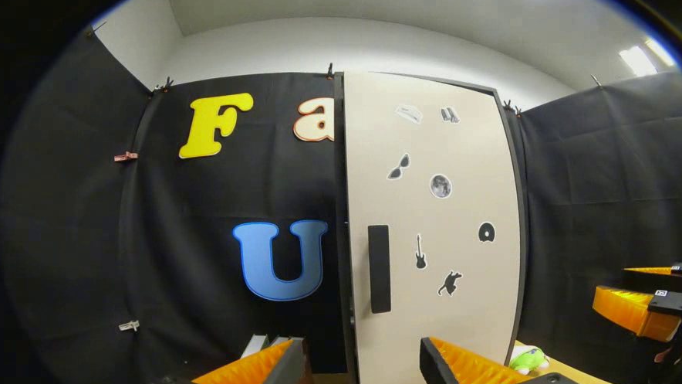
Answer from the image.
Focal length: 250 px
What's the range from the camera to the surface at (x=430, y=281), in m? 0.396 m
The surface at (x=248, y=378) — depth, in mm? 84 mm
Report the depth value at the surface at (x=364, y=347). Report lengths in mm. 364 mm
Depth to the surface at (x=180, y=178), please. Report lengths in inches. 31.8 in
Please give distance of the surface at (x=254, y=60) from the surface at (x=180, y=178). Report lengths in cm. 69.7 cm
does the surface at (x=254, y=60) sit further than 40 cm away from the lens yes
